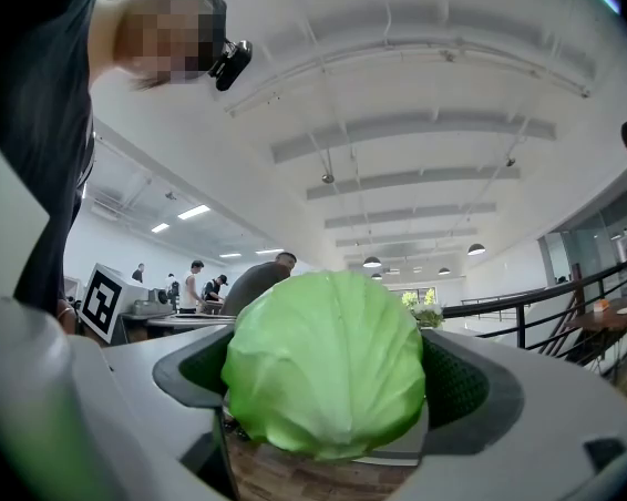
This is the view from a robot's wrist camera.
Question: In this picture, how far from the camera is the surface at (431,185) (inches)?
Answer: The camera is 133.7 inches from the surface at (431,185).

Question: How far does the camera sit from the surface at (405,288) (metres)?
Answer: Estimated at 6.496 metres.

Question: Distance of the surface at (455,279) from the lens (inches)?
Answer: Its depth is about 218.7 inches.

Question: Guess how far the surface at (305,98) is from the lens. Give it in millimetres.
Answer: Estimated at 1833 millimetres.

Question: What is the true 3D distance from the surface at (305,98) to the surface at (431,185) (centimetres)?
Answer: Just about 343.0 centimetres.

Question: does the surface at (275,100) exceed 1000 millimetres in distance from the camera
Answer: yes

